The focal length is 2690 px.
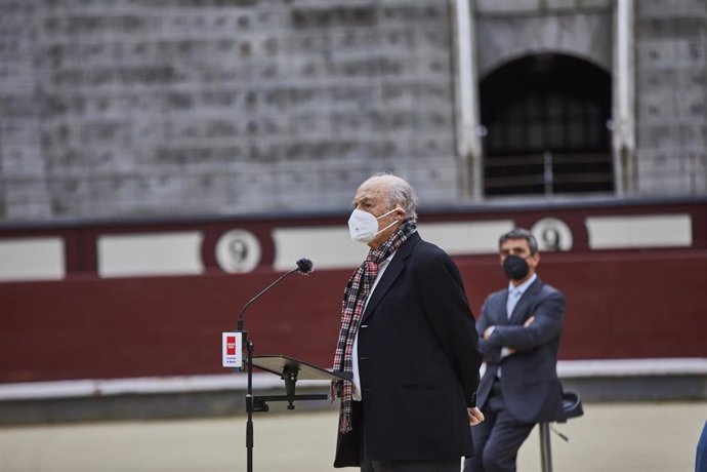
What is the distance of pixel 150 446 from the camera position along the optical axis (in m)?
19.5

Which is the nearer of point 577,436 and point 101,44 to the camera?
point 577,436

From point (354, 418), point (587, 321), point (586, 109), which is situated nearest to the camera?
point (354, 418)

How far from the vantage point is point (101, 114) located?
97.5 ft

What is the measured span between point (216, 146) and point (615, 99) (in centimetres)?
457

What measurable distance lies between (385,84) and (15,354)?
7395 millimetres

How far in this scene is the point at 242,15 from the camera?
29844 millimetres

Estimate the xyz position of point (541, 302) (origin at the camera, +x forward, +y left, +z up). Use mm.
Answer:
(12664, -887, -312)

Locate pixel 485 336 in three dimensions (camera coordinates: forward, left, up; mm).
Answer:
(12484, -612, -464)

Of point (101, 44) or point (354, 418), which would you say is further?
point (101, 44)

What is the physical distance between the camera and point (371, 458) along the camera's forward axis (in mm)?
8930

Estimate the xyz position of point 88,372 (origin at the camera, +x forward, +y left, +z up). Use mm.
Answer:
(23609, 2329, -1203)

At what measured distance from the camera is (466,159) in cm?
2912

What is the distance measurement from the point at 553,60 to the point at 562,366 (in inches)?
472

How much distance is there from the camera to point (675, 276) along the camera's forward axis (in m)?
23.7

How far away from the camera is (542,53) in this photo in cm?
3250

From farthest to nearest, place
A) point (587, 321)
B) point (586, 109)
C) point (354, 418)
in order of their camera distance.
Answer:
point (586, 109) > point (587, 321) > point (354, 418)

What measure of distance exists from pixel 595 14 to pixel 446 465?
22.7 meters

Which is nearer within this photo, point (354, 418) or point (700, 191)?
point (354, 418)

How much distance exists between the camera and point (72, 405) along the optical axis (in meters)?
23.3

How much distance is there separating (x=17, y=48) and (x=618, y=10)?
22.2 feet

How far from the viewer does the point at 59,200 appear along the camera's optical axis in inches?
1139

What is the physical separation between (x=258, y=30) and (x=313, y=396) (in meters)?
20.9
